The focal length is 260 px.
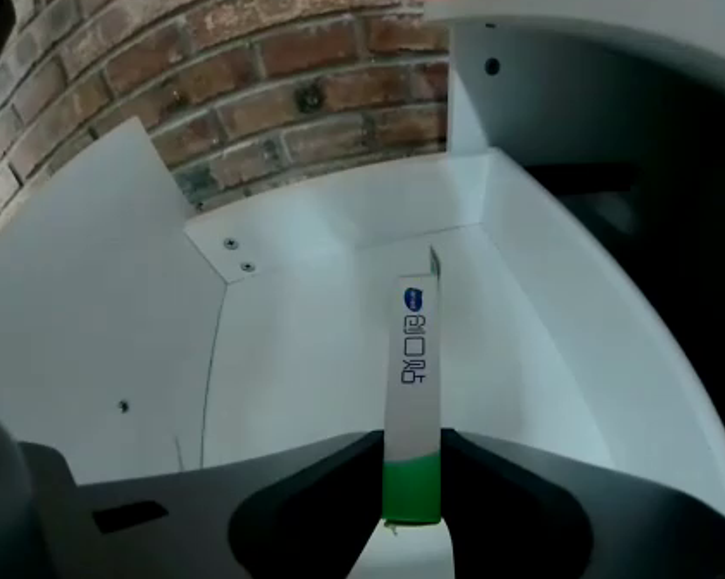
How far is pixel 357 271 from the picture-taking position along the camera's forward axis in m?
0.246

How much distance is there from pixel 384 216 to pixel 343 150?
6.57 inches

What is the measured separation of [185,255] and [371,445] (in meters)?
0.225

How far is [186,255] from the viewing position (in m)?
0.221

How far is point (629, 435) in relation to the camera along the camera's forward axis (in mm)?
91

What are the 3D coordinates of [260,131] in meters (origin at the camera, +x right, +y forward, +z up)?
(-0.135, 0.307, 0.200)

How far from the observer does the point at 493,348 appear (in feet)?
0.571

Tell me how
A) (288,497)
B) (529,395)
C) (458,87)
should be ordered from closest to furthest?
(288,497)
(529,395)
(458,87)

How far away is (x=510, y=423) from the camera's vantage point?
0.141 meters

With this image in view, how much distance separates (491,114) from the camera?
0.192 meters

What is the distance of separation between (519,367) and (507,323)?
0.038m

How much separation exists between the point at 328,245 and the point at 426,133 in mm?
224

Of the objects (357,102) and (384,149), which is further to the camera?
(384,149)

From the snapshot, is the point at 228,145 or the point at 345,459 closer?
the point at 345,459

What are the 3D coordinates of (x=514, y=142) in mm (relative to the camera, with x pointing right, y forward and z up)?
(143, 211, 149)

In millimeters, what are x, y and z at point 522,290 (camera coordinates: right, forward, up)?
(135, 195, 0)

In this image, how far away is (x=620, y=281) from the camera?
0.098 m

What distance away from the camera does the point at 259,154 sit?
329mm

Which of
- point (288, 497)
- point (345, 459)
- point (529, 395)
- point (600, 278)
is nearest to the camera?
point (288, 497)

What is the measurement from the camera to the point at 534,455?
0.062 metres

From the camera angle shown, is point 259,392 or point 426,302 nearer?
point 426,302

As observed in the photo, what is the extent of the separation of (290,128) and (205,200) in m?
0.166

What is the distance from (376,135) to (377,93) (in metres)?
0.055
